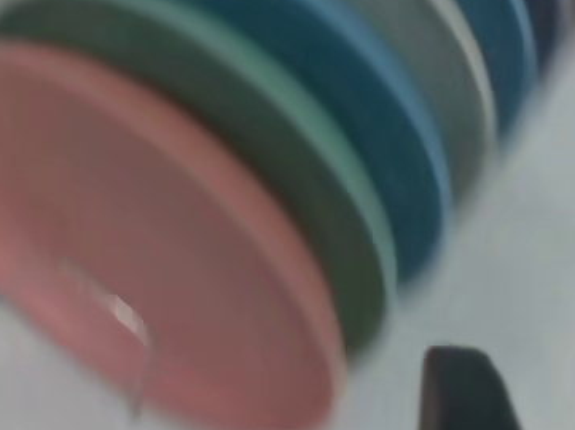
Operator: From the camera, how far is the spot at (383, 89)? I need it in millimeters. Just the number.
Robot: 305
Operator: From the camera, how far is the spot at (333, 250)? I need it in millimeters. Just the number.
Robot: 327
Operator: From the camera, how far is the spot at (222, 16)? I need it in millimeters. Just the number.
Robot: 309
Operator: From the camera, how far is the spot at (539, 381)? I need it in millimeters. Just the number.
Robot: 508
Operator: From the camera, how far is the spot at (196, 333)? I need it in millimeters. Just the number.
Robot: 400
